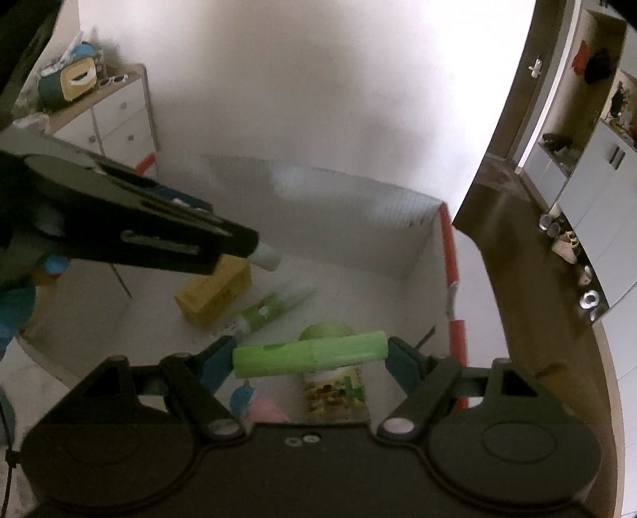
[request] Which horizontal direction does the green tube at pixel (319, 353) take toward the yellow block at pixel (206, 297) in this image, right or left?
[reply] Left
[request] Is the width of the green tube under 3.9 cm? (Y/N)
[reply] Y
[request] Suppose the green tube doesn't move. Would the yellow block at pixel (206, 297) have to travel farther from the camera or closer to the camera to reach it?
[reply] Closer
